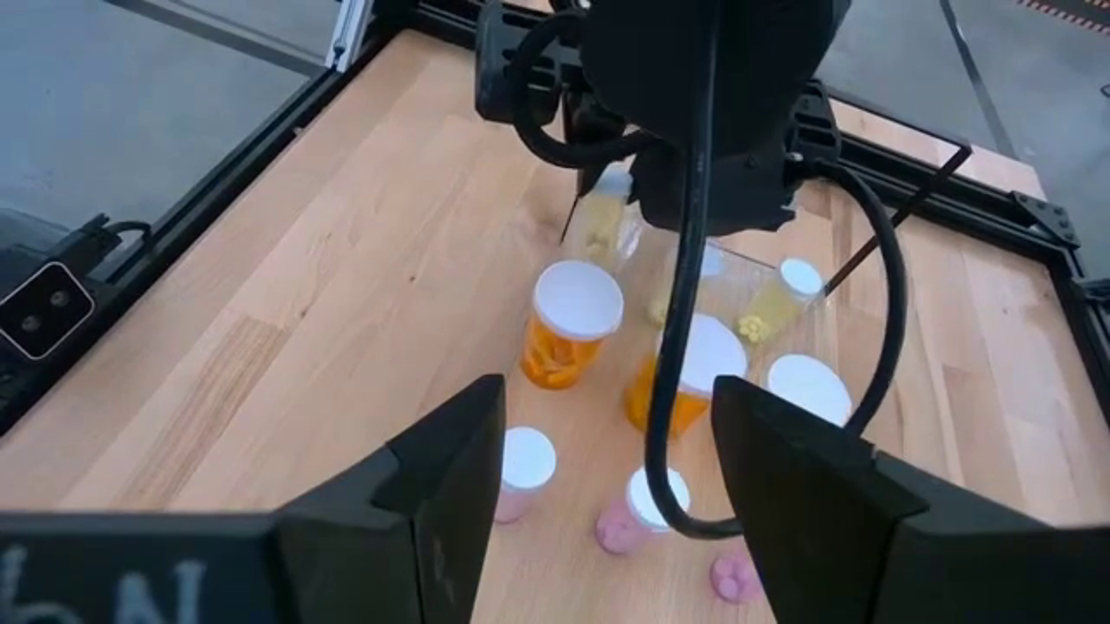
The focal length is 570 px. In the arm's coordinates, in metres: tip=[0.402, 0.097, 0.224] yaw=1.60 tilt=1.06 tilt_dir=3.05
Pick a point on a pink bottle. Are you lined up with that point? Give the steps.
Pink bottle: pixel (529, 449)
Spot straight below the gripper: (490, 610)
Offset right in the image ~ 0.005 m
Offset up in the image ~ 0.049 m
Image right, in the arm's axes = (cos(yaw), sin(yaw)) = (cos(1.60), sin(1.60)) = (-0.029, 1.000)
Image up, in the arm's axes = (-sin(yaw), cos(yaw)) = (-1.000, -0.029)
Move = offset right * image right + offset up * image up = 0.005 * (-0.029, 1.000) + 0.049 * (-1.000, -0.029) = (-0.049, 0.004) m
Target = tip + move = (0.402, 0.097) + (-0.049, 0.004) = (0.353, 0.101) m
Distance to move = sqrt((-0.049)**2 + 0.004**2) = 0.049 m
Lined up (within 0.02 m)? 0.049 >= 0.02, so no
